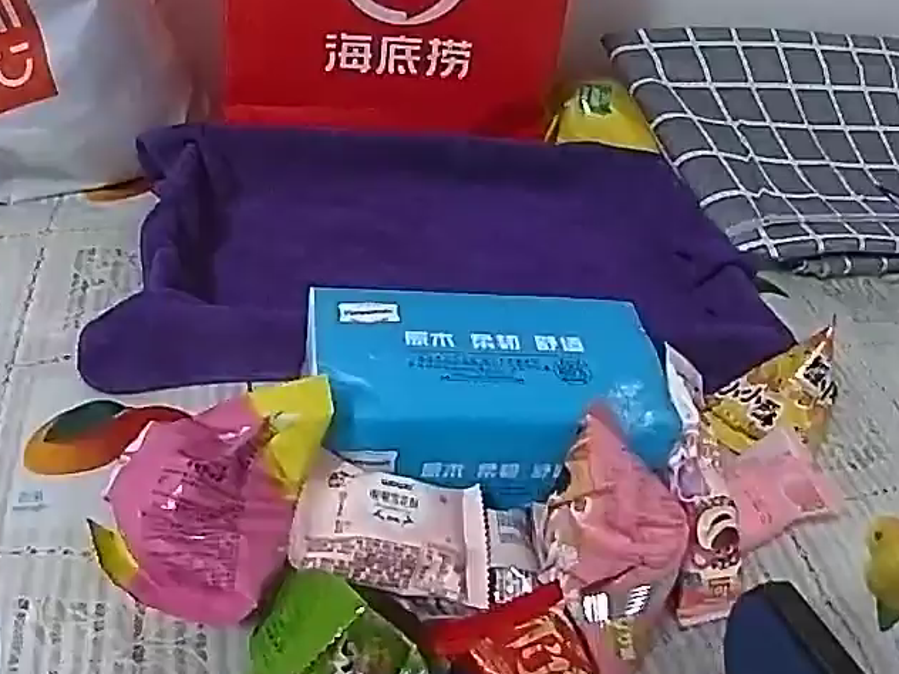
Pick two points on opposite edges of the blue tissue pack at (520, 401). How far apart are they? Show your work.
Actual span ≈ 14.2 cm
Edges: (333, 393), (674, 409)
Span in the image = √((674 − 333)² + (409 − 393)²) = 341 px
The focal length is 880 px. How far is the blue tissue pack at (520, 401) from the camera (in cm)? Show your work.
Distance from the camera = focal length × actual span ÷ span in the image = 880 × 14.2 ÷ 341 = 36.6 cm
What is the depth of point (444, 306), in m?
0.386
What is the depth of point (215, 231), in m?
0.521
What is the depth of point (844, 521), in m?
0.377
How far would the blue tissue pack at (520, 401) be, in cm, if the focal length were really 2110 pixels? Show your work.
Distance from the camera = focal length × actual span ÷ span in the image = 2110 × 14.2 ÷ 341 = 87.9 cm
